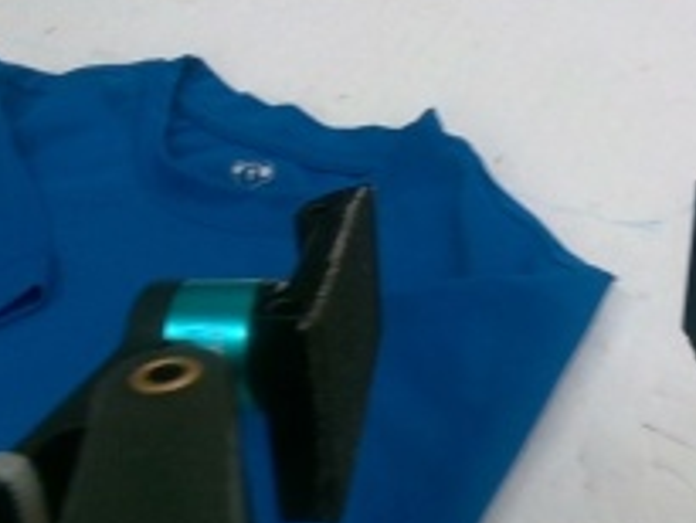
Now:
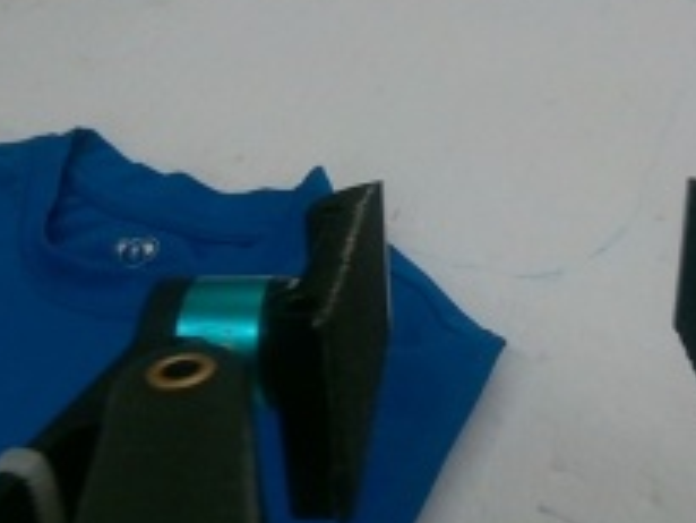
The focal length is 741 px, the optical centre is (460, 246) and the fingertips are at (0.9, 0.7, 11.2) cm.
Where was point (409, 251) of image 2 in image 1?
[514, 191]
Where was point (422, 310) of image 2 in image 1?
[533, 245]
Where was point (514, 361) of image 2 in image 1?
[617, 297]
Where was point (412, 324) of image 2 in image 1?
[524, 257]
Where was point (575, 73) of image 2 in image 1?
[666, 42]
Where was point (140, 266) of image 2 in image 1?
[257, 187]
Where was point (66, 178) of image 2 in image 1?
[176, 101]
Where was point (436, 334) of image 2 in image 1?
[546, 266]
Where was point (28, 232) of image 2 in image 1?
[145, 148]
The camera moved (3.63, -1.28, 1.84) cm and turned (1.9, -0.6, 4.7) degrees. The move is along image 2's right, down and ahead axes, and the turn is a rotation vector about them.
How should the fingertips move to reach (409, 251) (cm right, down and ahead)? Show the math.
Match in image 1: (514, 191)
Lens distortion: small
Without the rotation = (514, 191) rotated by (-1.9, 0.6, -4.7) degrees = (518, 211)
Shift in x = 518 - 409 = 109 px
Pixels from centre = 518 - 460 = 58 px
Depth = (focal length * move right - pixels from centre * move ahead) / shift = (741 * 3.63 - 58 * 1.84) / 109 = (2689.83 - 106.72) / 109 = 2583.11 / 109 = 23.7 cm
Right of the camera = (x - centre x) * depth / focal length = (409 - 460) * 23.7 / 741 = -1.6 cm
Down from the camera = (y - centre y) * depth / focal length = (251 - 246) * 23.7 / 741 = 0.2 cm
From the fingertips = (right, down, depth) - fingertips = (-1.6, 0.2, 23.7) - (0.9, 0.7, 11.2) = (-2.5, -0.5, 12.5) cm
Between the fingers? no
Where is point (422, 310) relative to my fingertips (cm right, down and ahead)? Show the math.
Match in image 1: (533, 245)
Lens distortion: small
Without the rotation = (533, 245) rotated by (-1.9, 0.6, -4.7) degrees = (542, 263)
Shift in x = 542 - 422 = 120 px
Pixels from centre = 542 - 460 = 82 px
Depth = (focal length * move right - pixels from centre * move ahead) / shift = (741 * 3.63 - 82 * 1.84) / 120 = (2689.83 - 150.88) / 120 = 2538.95 / 120 = 21.2 cm
Right of the camera = (x - centre x) * depth / focal length = (422 - 460) * 21.2 / 741 = -1.1 cm
Down from the camera = (y - centre y) * depth / focal length = (310 - 246) * 21.2 / 741 = 1.8 cm
From the fingertips = (right, down, depth) - fingertips = (-1.1, 1.8, 21.2) - (0.9, 0.7, 11.2) = (-2.0, 1.1, 10.0) cm
Between the fingers? no
